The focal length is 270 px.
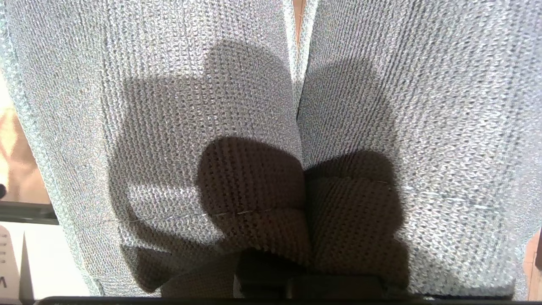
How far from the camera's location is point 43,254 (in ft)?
1.013

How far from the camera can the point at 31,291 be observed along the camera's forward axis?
1.035 ft

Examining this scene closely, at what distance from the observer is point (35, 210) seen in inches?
13.05

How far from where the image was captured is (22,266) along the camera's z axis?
1.015ft

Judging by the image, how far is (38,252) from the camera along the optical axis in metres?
0.308

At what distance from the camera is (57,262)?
1.016ft
